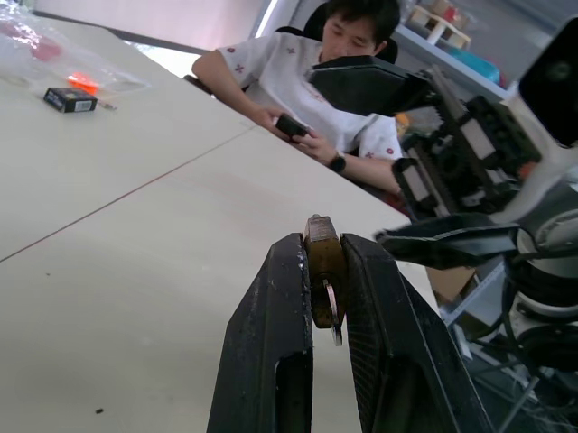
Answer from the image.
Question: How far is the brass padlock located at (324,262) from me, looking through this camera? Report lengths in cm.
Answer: 9.1

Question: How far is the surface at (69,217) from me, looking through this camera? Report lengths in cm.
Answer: 27.6

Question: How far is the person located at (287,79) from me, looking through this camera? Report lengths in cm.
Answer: 104.1

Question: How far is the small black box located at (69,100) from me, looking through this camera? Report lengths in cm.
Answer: 39.6

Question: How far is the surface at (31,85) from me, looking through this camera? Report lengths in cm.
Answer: 40.3

